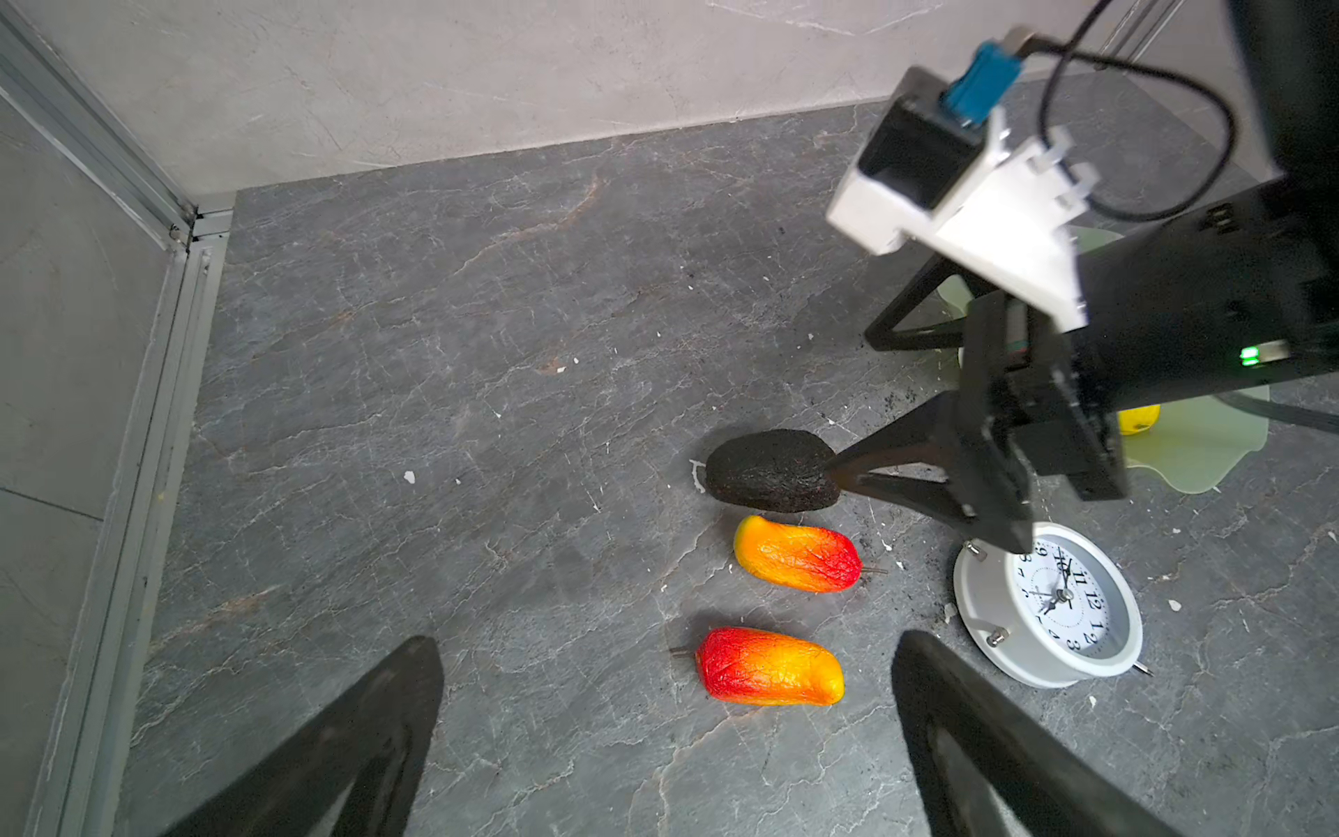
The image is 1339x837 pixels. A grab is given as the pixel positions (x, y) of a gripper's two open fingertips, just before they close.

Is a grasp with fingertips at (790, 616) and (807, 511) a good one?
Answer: Yes

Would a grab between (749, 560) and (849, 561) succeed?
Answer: No

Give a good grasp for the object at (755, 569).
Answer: [[793, 517], [794, 609]]

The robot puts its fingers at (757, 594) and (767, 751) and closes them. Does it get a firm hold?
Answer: Yes

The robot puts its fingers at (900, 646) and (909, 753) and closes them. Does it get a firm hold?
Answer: No

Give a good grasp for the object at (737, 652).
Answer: [[761, 613], [764, 727]]

